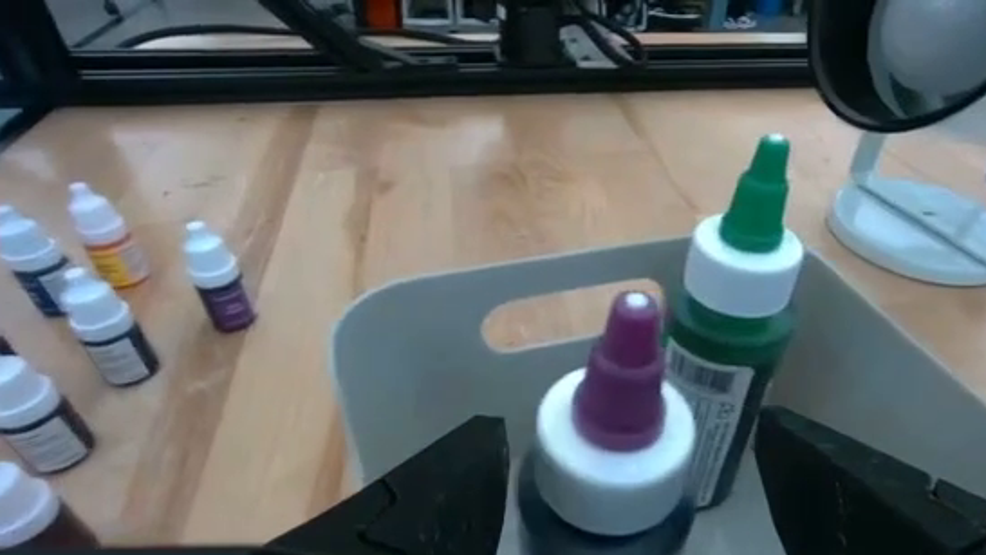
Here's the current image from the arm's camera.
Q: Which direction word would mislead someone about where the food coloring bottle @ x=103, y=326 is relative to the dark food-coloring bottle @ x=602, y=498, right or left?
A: right
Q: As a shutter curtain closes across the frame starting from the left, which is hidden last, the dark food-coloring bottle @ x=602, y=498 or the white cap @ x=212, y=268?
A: the dark food-coloring bottle
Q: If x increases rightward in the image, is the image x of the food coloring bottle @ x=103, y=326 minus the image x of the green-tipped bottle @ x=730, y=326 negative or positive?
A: negative
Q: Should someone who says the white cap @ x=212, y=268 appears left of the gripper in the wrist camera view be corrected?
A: no
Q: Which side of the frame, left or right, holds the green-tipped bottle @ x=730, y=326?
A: right
